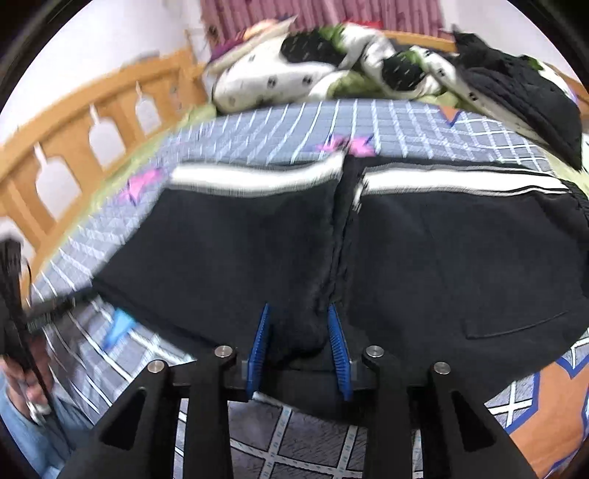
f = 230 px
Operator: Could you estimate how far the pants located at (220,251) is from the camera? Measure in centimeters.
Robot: 19.7 cm
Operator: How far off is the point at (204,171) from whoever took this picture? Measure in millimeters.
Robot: 288 mm
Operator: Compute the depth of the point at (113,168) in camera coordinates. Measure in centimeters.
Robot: 55.8 cm
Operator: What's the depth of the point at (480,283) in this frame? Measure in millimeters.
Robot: 135 mm
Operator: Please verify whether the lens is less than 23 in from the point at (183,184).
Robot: yes
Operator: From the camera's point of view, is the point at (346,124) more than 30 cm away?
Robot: yes
